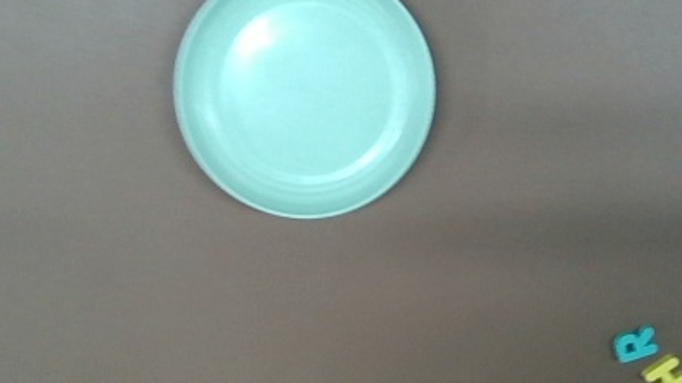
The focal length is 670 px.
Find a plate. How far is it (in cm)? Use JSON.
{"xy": [303, 68], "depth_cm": 53.4}
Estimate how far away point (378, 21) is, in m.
0.52
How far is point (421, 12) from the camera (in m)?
0.53
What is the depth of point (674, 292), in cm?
58.5
